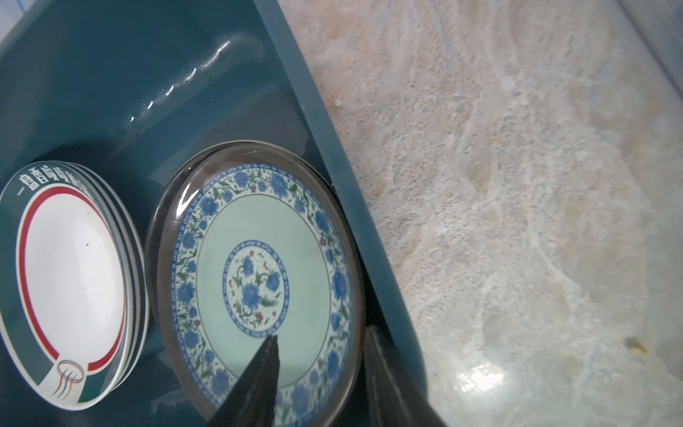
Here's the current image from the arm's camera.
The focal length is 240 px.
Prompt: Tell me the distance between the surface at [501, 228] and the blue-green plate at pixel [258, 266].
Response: 143 mm

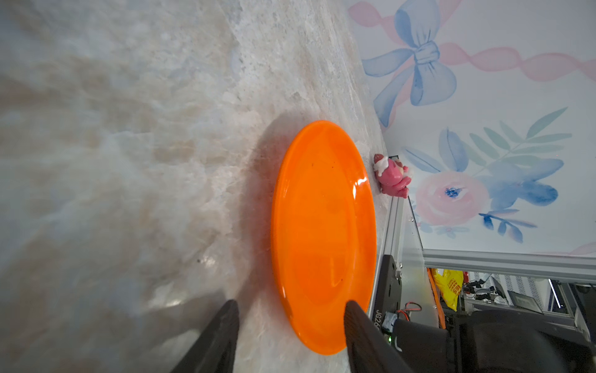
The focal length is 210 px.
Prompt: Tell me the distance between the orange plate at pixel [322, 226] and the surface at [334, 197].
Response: 31 mm

